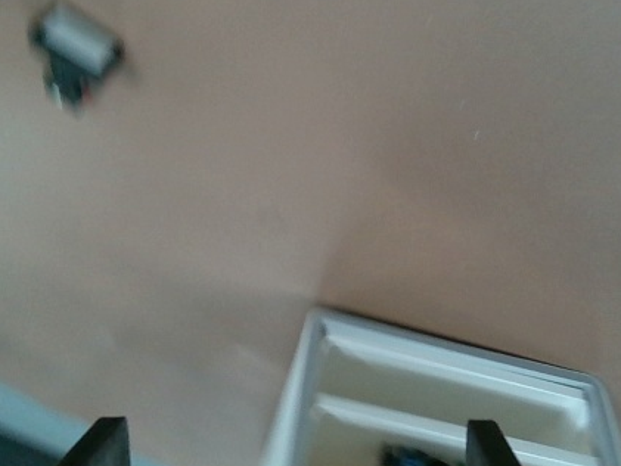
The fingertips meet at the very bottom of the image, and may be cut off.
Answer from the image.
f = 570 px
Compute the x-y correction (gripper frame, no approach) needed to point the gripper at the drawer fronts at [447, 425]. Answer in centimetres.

The gripper should go 10.5 centimetres right and 12.3 centimetres down.

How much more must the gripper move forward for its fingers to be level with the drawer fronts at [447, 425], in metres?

Around 0.302 metres forward.

